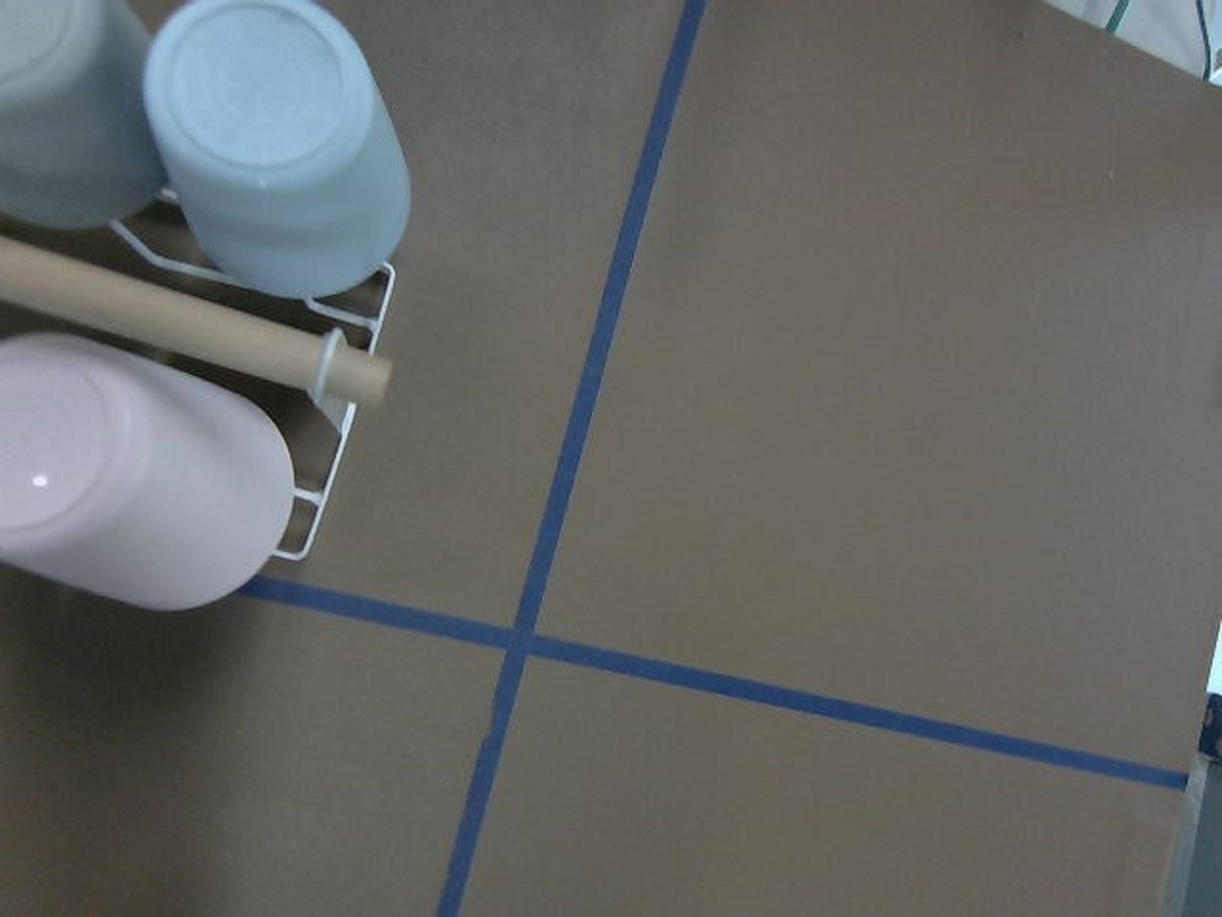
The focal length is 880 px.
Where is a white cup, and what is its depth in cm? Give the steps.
Pixel: (146, 478)
Edge pixels: (89, 591), (166, 367)
Size in the image = sqrt((166 - 89)**2 + (591 - 367)**2) = 237 px
Actual size ~ 6.5 cm
Depth = focal length * actual size / size in the image = 880 * 6.5 / 237 = 24.1 cm
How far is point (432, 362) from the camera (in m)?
0.39
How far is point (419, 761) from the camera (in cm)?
39.0
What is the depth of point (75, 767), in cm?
35.5
